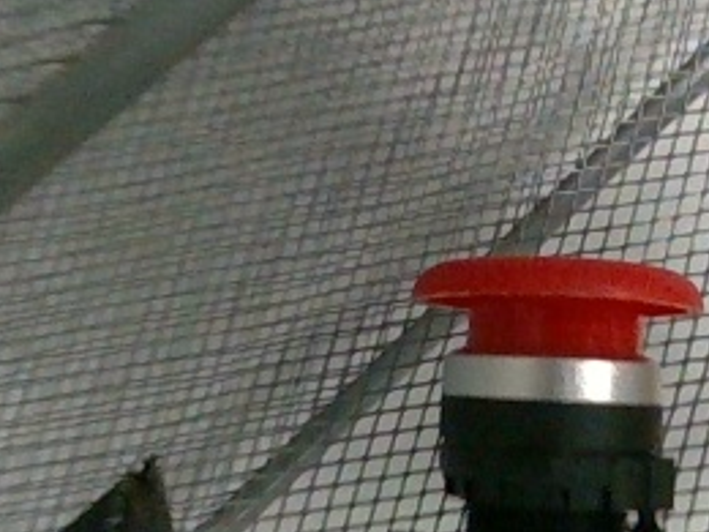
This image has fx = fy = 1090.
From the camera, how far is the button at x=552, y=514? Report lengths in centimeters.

around 12.5 cm

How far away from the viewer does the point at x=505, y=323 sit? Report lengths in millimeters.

around 130 mm

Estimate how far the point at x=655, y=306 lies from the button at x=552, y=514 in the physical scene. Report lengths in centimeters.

around 2.8 cm

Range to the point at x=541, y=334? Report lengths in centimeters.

around 12.8 cm

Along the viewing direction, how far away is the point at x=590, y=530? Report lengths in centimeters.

around 12.4 cm

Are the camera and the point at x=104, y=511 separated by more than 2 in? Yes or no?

yes

